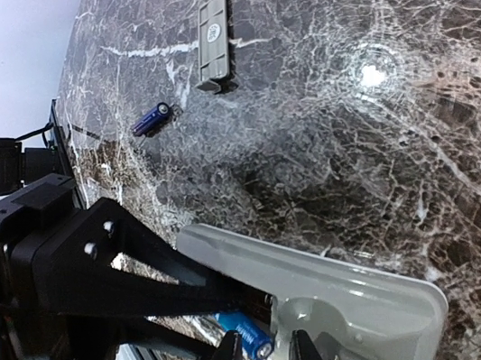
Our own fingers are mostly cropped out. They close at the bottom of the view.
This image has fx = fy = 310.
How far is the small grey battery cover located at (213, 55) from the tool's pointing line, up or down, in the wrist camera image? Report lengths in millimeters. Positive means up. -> 84
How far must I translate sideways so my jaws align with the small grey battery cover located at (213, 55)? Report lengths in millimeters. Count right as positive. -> -29
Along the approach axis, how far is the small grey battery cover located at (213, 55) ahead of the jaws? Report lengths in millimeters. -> 110
